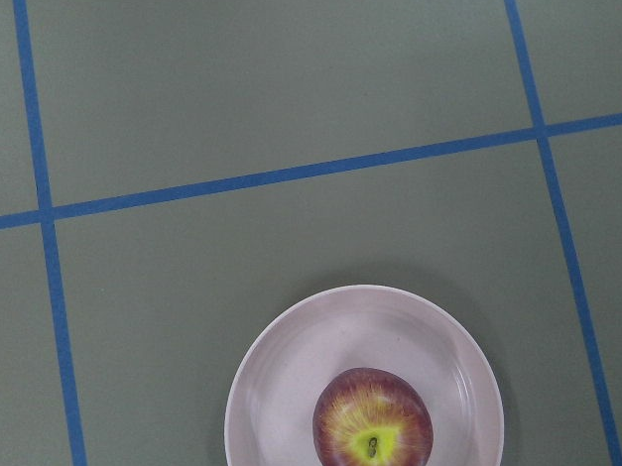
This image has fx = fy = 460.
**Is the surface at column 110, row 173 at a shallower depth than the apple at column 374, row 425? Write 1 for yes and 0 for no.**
0

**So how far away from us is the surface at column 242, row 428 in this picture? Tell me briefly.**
The surface at column 242, row 428 appears at a camera distance of 33.0 centimeters.

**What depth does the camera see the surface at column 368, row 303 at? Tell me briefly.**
The camera is separated from the surface at column 368, row 303 by 34.8 centimeters.

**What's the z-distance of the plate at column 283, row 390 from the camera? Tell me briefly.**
The plate at column 283, row 390 has a depth from the camera of 34.6 centimeters.

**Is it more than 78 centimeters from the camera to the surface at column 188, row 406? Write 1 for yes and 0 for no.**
0

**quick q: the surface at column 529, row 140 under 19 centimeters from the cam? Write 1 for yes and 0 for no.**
0

